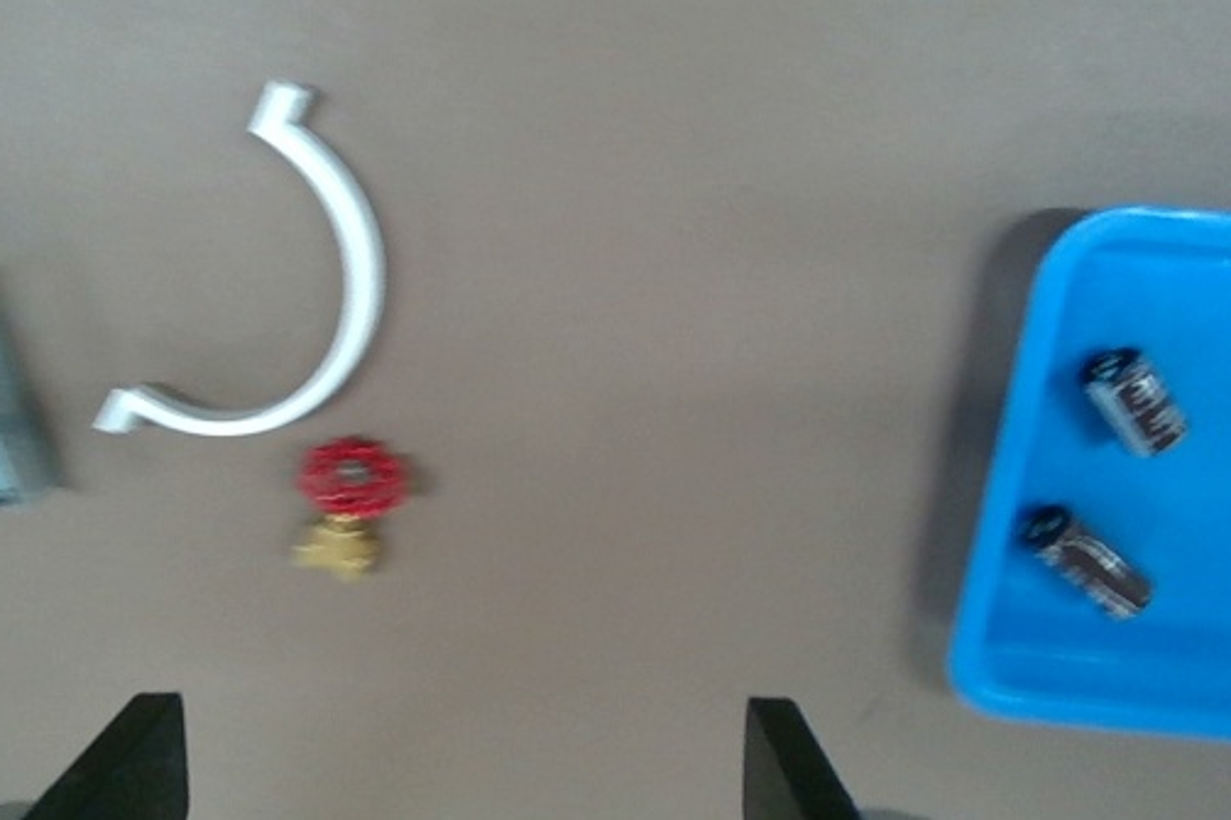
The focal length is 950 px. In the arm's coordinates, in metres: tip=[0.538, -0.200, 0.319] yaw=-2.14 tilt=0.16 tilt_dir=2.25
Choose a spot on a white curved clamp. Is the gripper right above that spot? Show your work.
White curved clamp: pixel (280, 128)
Going straight down, the gripper lands at: (536, 357)
Gap right in the picture ≈ -0.115 m
Gap up in the picture ≈ 0.115 m
Picture right, in the arm's axes = (cos(yaw), sin(yaw)) = (cos(-2.14), sin(-2.14)) = (-0.539, -0.842)
Picture up, in the arm's axes = (-sin(yaw), cos(yaw)) = (0.842, -0.539)
Move = gap right * picture right + gap up * picture up = -0.115 * (-0.539, -0.842) + 0.115 * (0.842, -0.539) = (0.159, 0.035) m
Goal = tip + move = (0.538, -0.200) + (0.159, 0.035) = (0.697, -0.165) m
Length of the move = sqrt(0.159^2 + 0.035^2) = 0.163 m
Lined up (within 0.02 m)? 0.163 >= 0.02, so no
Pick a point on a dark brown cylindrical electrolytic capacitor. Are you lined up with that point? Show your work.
Dark brown cylindrical electrolytic capacitor: pixel (1051, 532)
Going straight down, the gripper lands at: (536, 357)
Gap right in the picture ≈ 0.256 m
Gap up in the picture ≈ -0.087 m
Picture right, in the arm's axes = (cos(yaw), sin(yaw)) = (cos(-2.14), sin(-2.14)) = (-0.539, -0.842)
Picture up, in the arm's axes = (-sin(yaw), cos(yaw)) = (0.842, -0.539)
Move = gap right * picture right + gap up * picture up = 0.256 * (-0.539, -0.842) + (-0.087) * (0.842, -0.539) = (-0.211, -0.169) m
Goal = tip + move = (0.538, -0.200) + (-0.211, -0.169) = (0.327, -0.369) m
Length of the move = sqrt((-0.211)^2 + (-0.169)^2) = 0.270 m
Lined up (within 0.02 m)? 0.270 >= 0.02, so no
